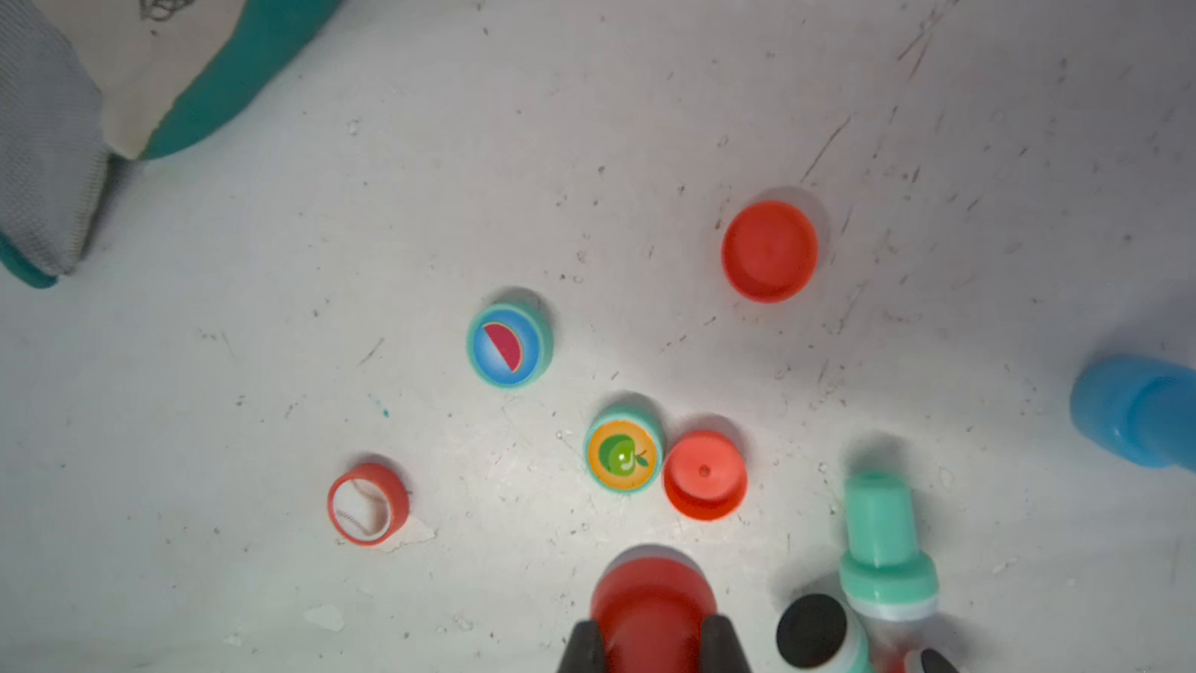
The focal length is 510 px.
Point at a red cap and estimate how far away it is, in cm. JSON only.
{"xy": [770, 245], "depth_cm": 14.6}
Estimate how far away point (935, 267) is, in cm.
14.5
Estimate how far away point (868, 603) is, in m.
0.142
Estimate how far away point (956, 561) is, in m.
0.161
